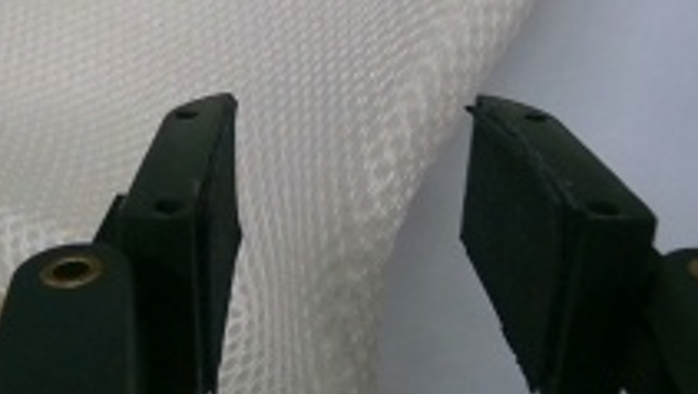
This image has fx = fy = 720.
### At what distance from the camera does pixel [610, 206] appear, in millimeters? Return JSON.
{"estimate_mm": 75}

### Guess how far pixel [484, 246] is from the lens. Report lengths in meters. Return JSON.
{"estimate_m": 0.099}

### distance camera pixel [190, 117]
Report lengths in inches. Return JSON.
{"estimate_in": 3.8}

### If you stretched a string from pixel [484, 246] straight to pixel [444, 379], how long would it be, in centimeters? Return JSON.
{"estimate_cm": 6.4}

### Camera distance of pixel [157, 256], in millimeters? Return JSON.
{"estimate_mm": 72}

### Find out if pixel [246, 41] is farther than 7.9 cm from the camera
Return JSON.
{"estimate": true}

